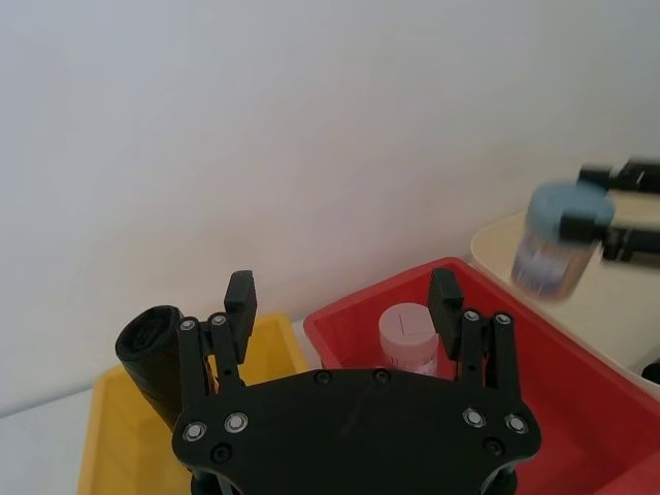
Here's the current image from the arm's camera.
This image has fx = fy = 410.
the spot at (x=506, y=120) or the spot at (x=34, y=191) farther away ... the spot at (x=506, y=120)
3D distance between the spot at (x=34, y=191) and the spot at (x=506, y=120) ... 47.8 cm
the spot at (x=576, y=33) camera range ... 43.8 cm
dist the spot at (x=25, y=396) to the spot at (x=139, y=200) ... 27.4 cm
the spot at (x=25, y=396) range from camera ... 44.3 cm
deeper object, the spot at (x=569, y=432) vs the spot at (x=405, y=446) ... the spot at (x=569, y=432)
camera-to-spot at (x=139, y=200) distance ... 36.7 cm
